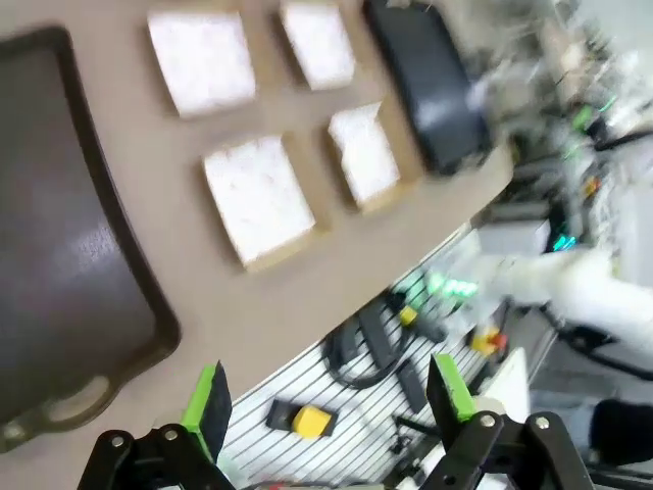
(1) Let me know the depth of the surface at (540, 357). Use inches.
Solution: 125.2
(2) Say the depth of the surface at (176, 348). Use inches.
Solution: 13.8
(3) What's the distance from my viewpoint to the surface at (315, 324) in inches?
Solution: 19.1
